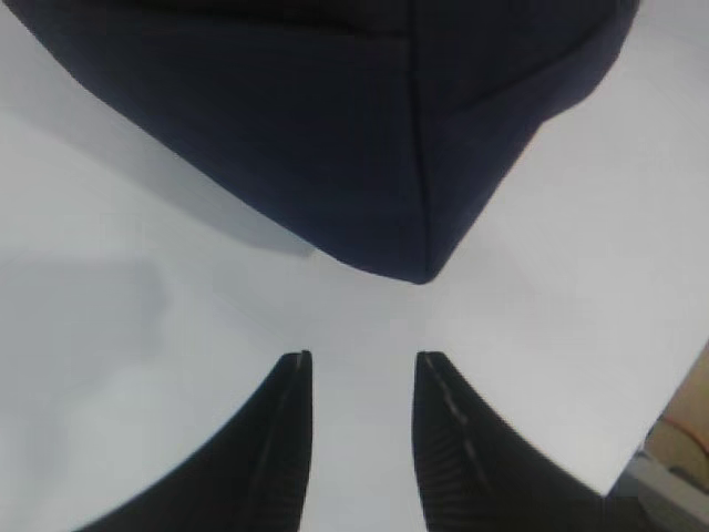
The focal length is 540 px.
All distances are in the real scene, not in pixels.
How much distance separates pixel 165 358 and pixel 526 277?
0.592 feet

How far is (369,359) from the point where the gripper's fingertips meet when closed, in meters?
0.143

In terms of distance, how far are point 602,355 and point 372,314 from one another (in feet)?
0.381

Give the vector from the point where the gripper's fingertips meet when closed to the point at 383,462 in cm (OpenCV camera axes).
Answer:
(1.1, 6.8, 13.3)

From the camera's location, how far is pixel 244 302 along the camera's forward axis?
0.263 metres

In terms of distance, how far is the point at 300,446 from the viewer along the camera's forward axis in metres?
0.100

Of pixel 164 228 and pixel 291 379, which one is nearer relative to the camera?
pixel 291 379

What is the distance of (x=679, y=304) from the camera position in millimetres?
283

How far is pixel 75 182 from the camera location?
26.7 centimetres

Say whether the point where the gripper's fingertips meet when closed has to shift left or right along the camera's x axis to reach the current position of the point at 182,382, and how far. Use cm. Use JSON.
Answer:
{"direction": "left", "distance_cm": 8.2}

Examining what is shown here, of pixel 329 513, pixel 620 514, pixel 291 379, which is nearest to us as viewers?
pixel 620 514

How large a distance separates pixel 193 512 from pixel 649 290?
0.278 m

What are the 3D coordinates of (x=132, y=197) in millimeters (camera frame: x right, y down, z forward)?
(-109, -24, 268)

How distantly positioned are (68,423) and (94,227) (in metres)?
0.090

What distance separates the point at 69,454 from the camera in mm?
243

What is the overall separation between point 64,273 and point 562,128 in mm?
263

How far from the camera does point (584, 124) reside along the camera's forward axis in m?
0.298

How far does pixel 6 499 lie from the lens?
23.7cm

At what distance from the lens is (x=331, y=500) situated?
248 mm

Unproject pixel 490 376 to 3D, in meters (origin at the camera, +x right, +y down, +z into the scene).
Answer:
(0.066, 0.062, 0.266)

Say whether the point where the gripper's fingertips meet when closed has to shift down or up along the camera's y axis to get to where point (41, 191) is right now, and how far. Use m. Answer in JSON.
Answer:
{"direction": "up", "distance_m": 0.059}

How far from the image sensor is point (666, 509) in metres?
0.690

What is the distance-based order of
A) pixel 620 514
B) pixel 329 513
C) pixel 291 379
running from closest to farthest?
pixel 620 514, pixel 291 379, pixel 329 513

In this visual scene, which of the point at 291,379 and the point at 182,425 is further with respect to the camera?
the point at 182,425

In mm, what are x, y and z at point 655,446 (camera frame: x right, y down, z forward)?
(583, 384, 1067)

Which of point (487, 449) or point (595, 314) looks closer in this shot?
point (487, 449)

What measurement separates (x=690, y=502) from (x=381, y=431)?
0.681 meters
